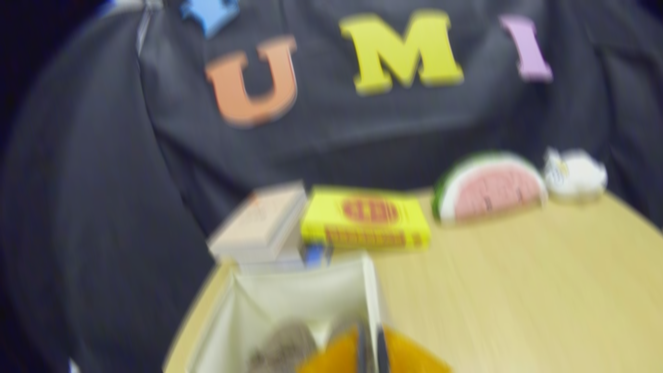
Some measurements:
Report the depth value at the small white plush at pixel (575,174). 41.9 cm
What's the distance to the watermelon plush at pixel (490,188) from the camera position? 47.8 cm
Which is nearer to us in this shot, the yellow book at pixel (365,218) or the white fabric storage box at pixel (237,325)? the white fabric storage box
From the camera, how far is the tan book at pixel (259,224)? 52.8 cm
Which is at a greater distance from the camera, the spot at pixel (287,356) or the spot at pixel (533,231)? the spot at pixel (533,231)
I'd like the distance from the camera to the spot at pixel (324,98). 78.1 cm
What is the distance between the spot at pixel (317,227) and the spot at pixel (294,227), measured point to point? 7.4 cm
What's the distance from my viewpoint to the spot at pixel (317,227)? 49.0 cm
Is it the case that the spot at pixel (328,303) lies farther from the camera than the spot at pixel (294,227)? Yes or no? no
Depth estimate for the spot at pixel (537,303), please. 24.7 cm
